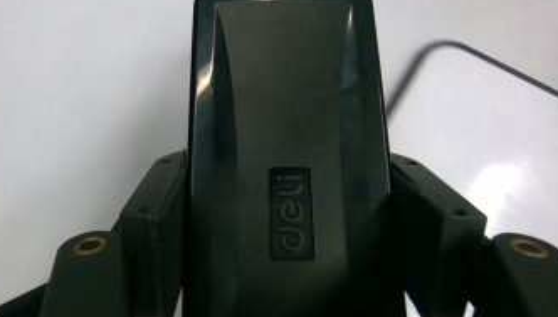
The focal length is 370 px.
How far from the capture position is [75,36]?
0.191 m

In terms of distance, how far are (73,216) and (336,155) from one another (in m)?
0.131

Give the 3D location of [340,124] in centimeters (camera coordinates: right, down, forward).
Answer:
(1.3, -0.8, 8.1)

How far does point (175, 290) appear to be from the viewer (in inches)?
2.83

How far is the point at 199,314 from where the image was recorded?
7.0 centimetres

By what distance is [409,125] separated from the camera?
18.5 cm

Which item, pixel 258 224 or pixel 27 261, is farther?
pixel 27 261

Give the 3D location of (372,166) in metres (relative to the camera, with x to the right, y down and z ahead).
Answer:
(0.020, 0.002, 0.080)

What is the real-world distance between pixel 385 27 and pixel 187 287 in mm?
189

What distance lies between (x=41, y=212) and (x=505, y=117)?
227 mm

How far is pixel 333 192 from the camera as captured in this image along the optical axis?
3.03 inches

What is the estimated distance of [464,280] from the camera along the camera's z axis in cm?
6.8

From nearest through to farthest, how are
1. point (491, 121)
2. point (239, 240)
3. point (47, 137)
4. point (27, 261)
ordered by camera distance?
point (239, 240) → point (27, 261) → point (47, 137) → point (491, 121)

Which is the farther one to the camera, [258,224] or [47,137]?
[47,137]

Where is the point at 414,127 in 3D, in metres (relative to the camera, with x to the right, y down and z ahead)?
(0.066, -0.015, 0.185)

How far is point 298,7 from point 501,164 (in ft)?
0.470

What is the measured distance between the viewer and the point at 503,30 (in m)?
0.219

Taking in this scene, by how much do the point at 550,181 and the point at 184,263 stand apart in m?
0.182

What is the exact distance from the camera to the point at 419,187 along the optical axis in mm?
75

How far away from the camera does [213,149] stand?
3.06 inches

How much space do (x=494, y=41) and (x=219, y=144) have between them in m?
0.203

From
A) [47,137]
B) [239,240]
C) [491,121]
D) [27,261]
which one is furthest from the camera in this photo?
[491,121]

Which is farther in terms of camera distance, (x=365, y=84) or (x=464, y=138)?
(x=464, y=138)
